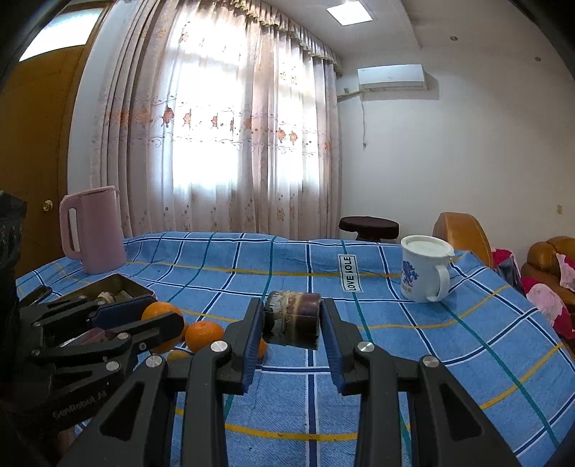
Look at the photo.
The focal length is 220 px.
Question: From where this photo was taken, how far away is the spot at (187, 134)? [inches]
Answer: 43 inches

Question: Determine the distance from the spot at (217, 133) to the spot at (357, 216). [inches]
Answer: 72 inches

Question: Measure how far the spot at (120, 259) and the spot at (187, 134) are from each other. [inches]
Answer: 38 inches

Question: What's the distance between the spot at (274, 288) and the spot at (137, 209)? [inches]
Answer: 40 inches

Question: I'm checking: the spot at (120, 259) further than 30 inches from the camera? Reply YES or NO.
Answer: NO

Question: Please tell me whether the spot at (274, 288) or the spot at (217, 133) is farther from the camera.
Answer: the spot at (217, 133)

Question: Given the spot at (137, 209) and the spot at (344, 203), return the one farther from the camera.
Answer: the spot at (344, 203)

